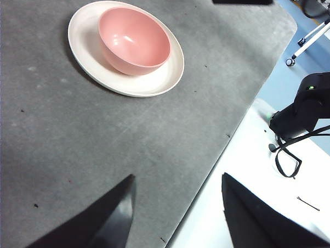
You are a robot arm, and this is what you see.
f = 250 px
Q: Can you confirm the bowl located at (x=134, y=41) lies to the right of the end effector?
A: No
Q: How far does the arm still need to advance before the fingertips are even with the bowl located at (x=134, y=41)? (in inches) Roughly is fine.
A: Approximately 15 inches
